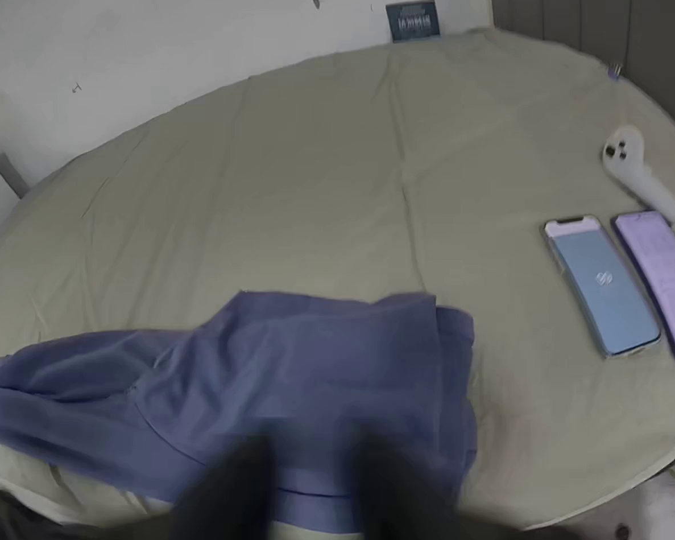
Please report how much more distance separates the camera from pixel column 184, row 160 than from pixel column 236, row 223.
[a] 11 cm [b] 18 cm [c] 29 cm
[b] 18 cm
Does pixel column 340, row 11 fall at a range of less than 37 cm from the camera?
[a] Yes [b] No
[b] No
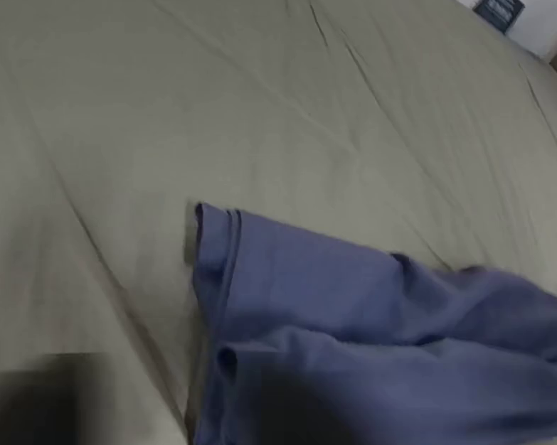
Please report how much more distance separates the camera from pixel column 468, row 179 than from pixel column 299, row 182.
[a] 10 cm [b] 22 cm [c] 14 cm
[c] 14 cm
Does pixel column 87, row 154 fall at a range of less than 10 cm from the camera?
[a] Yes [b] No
[b] No
